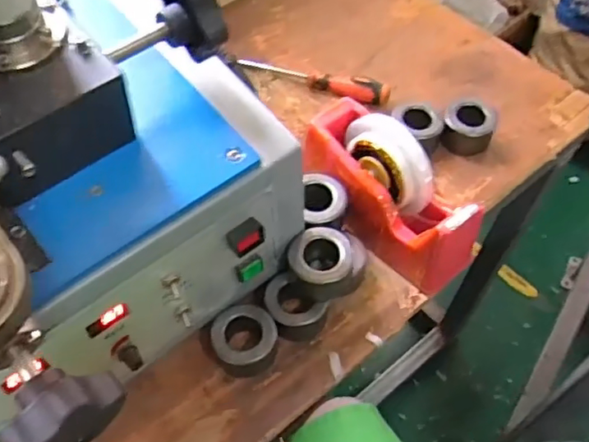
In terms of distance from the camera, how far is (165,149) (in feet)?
1.466

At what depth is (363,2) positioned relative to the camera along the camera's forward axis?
0.840 metres

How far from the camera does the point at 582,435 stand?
0.697 meters

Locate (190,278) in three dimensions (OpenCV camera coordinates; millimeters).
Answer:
(-87, 48, 482)

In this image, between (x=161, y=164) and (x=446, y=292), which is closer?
(x=161, y=164)

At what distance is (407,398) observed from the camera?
115.6 centimetres

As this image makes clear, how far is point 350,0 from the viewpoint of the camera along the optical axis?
0.845 metres

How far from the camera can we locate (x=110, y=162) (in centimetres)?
43.5

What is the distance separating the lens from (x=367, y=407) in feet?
1.673

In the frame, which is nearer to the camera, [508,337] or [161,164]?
[161,164]

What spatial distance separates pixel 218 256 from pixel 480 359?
0.864 metres

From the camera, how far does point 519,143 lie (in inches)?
28.27

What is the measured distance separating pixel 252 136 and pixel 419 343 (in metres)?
0.856

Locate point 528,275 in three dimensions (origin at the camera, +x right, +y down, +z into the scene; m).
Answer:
(0.549, 0.130, 1.381)

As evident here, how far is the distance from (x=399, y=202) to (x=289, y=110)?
228 millimetres

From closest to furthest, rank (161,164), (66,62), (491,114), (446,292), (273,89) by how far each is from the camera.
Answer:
(66,62)
(161,164)
(491,114)
(273,89)
(446,292)

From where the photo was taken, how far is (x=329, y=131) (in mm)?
615

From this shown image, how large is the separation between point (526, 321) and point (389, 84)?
739 millimetres

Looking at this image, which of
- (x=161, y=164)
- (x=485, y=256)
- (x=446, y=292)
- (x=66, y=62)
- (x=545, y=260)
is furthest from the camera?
(x=545, y=260)

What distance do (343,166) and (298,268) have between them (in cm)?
11.5

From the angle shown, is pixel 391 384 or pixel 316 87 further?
pixel 391 384

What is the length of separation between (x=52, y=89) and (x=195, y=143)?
0.112 meters

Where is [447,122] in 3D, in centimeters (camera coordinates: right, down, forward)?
(17.6, -11.3, 69.6)
